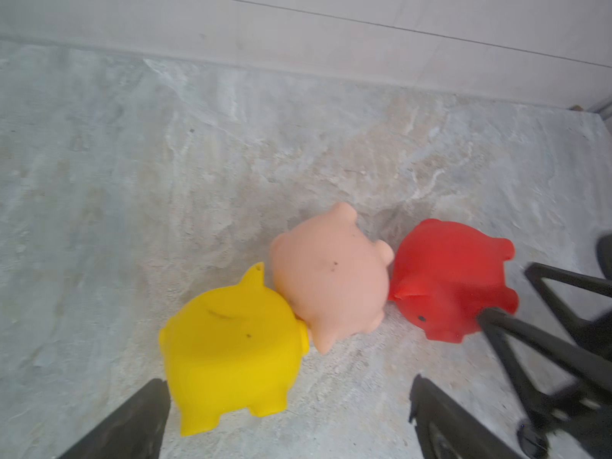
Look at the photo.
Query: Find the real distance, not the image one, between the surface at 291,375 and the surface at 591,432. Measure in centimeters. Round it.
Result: about 19 cm
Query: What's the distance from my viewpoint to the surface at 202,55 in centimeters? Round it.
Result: about 39 cm
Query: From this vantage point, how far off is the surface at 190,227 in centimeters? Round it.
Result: about 29 cm
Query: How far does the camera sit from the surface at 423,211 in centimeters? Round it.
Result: about 37 cm
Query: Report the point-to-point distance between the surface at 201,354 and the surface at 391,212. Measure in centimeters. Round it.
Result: about 29 cm
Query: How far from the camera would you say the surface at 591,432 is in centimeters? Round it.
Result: about 16 cm
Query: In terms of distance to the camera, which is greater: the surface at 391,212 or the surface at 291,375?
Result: the surface at 391,212
